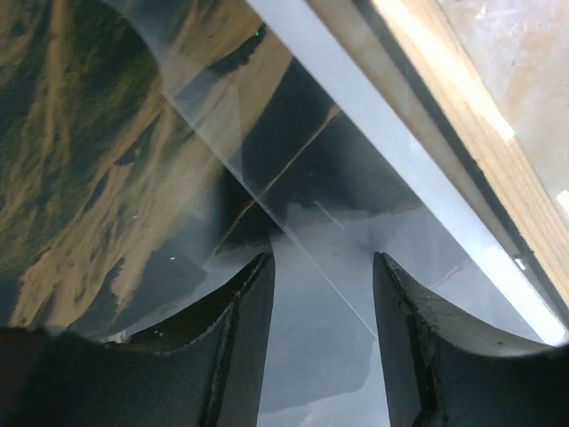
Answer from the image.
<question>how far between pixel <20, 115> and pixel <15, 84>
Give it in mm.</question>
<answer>9 millimeters</answer>
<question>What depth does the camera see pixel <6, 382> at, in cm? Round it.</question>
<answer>3 centimeters</answer>
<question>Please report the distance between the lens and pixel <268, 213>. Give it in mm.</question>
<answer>145 millimeters</answer>
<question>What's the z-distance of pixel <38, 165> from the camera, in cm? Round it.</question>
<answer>14 centimeters</answer>
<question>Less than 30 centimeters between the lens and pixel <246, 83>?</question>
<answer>Yes</answer>
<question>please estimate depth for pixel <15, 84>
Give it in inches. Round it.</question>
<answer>5 inches</answer>
